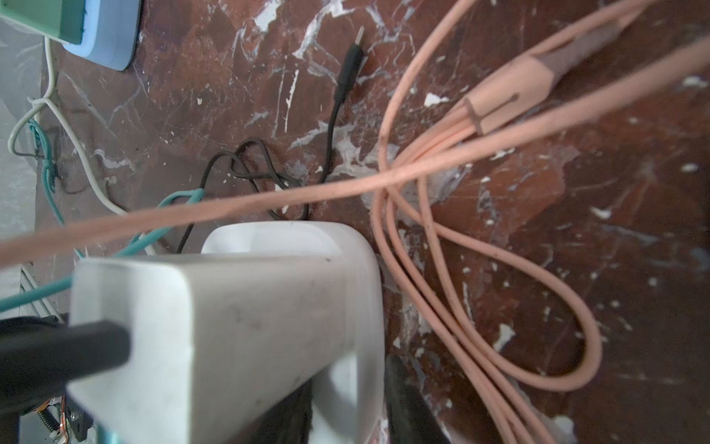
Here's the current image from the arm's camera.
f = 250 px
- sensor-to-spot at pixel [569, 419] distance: 8.2 centimeters
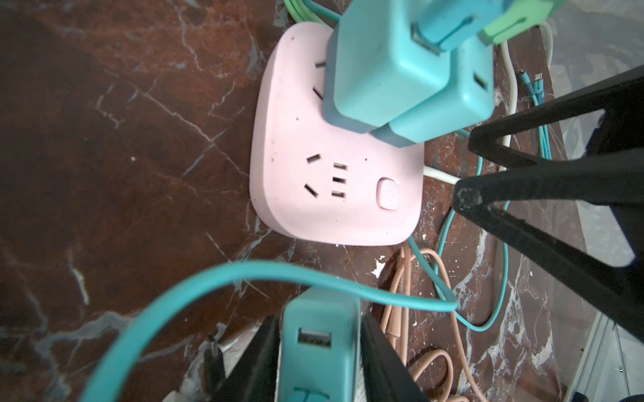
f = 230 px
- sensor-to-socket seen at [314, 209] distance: 9.9 centimeters
